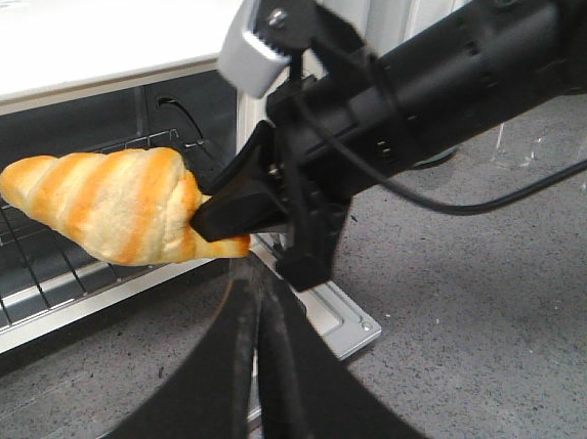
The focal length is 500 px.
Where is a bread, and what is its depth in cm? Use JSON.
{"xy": [126, 204], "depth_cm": 27.3}
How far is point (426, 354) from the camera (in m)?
0.384
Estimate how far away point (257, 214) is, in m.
0.263
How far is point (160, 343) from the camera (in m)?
0.387
